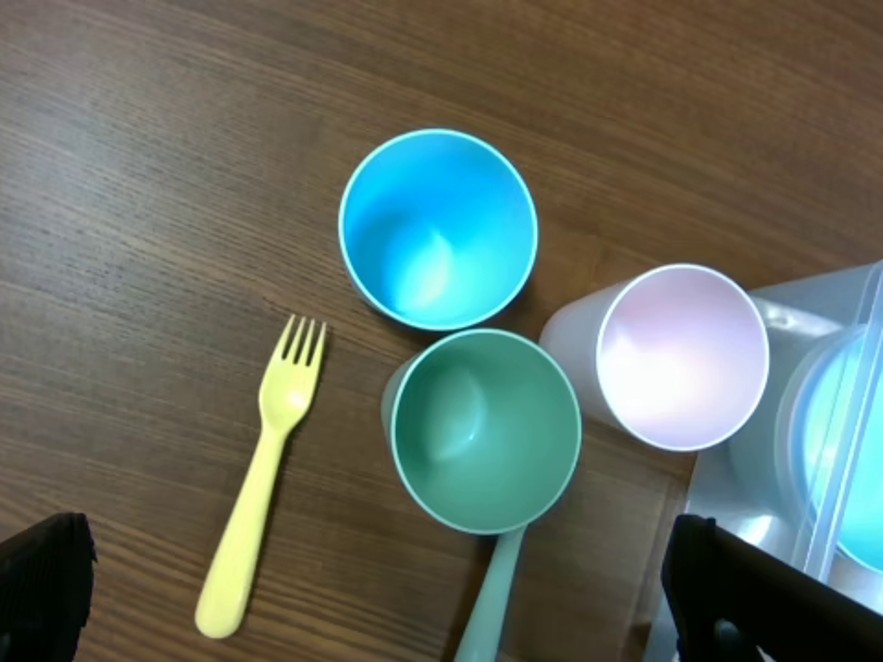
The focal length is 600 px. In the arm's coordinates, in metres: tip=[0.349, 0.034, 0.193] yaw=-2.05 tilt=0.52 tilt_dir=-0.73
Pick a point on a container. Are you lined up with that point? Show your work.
Container: pixel (828, 309)
Going straight down, the gripper lands at: (320, 416)
Gap right in the image: about 0.225 m
Gap up in the image: about 0.054 m
Image right, in the arm's axes = (cos(yaw), sin(yaw)) = (cos(-2.05), sin(-2.05)) = (-0.461, -0.887)
Image up, in the arm's axes = (-sin(yaw), cos(yaw)) = (0.887, -0.461)
Move = gap right * image right + gap up * image up = 0.225 * (-0.461, -0.887) + 0.054 * (0.887, -0.461) = (-0.056, -0.224) m
Target = tip + move = (0.349, 0.034) + (-0.056, -0.224) = (0.293, -0.190) m
Length of the move = sqrt((-0.056)^2 + (-0.224)^2) = 0.231 m
Lined up (within 0.02 m)? 0.231 >= 0.02, so no
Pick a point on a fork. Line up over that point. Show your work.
Fork: pixel (293, 368)
Going straight down, the gripper lands at: (320, 416)
Gap right in the image: about -0.015 m
Gap up in the image: about 0.024 m
Image right, in the arm's axes = (cos(yaw), sin(yaw)) = (cos(-2.05), sin(-2.05)) = (-0.461, -0.887)
Image up, in the arm's axes = (-sin(yaw), cos(yaw)) = (0.887, -0.461)
Move = gap right * image right + gap up * image up = -0.015 * (-0.461, -0.887) + 0.024 * (0.887, -0.461) = (0.028, 0.002) m
Target = tip + move = (0.349, 0.034) + (0.028, 0.002) = (0.377, 0.036) m
Length of the move = sqrt(0.028^2 + 0.002^2) = 0.028 m
Lined up to begin with (within 0.02 m)? 0.028 >= 0.02, so no
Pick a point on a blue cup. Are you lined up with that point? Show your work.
Blue cup: pixel (436, 205)
Going straight down, the gripper lands at: (320, 416)
Gap right in the image: about 0.052 m
Gap up in the image: about 0.104 m
Image right, in the arm's axes = (cos(yaw), sin(yaw)) = (cos(-2.05), sin(-2.05)) = (-0.461, -0.887)
Image up, in the arm's axes = (-sin(yaw), cos(yaw)) = (0.887, -0.461)
Move = gap right * image right + gap up * image up = 0.052 * (-0.461, -0.887) + 0.104 * (0.887, -0.461) = (0.068, -0.094) m
Target = tip + move = (0.349, 0.034) + (0.068, -0.094) = (0.417, -0.060) m
Length of the move = sqrt(0.068^2 + (-0.094)^2) = 0.116 m
Lined up (within 0.02 m)? 0.116 >= 0.02, so no
